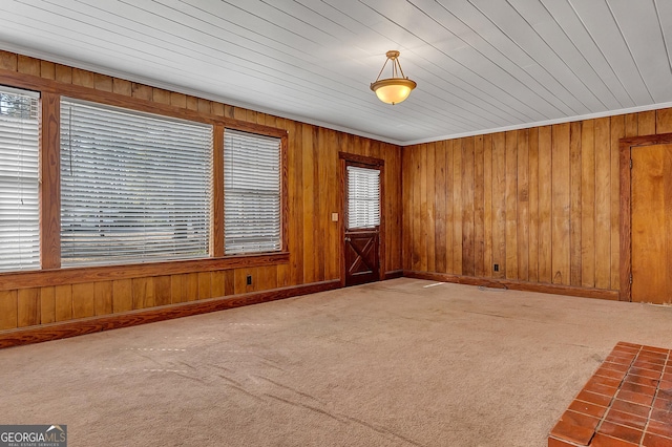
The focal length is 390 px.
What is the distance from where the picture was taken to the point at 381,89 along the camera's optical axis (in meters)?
3.46

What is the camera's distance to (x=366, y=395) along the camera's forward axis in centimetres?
242

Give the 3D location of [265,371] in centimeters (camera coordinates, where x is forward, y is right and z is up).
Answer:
(281, -50, -106)

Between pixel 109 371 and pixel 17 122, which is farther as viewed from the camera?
pixel 17 122

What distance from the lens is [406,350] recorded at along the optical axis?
3.25 metres

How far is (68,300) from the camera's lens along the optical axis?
147 inches

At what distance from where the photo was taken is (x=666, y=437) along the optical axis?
1.56m

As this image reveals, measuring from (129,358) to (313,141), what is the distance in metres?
3.95

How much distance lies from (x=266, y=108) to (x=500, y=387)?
431 cm

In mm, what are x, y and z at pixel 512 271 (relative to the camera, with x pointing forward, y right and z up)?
(6281, 2814, -760)

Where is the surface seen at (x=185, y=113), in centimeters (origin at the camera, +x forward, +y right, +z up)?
(455, -174, 127)

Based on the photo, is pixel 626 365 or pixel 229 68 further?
pixel 229 68

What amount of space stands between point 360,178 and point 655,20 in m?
4.46

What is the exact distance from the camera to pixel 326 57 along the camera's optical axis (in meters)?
3.61

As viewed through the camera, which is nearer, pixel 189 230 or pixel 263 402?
pixel 263 402

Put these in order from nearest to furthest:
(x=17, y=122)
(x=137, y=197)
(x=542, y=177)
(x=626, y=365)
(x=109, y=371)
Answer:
1. (x=626, y=365)
2. (x=109, y=371)
3. (x=17, y=122)
4. (x=137, y=197)
5. (x=542, y=177)

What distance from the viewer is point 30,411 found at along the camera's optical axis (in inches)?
87.4

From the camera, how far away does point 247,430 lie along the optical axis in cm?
202

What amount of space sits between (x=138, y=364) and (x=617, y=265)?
587 cm

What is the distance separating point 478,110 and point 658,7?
8.63ft

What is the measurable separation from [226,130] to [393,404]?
3912mm

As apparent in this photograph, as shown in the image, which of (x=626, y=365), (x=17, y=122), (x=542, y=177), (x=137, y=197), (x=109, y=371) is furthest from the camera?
(x=542, y=177)

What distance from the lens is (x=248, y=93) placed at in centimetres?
473
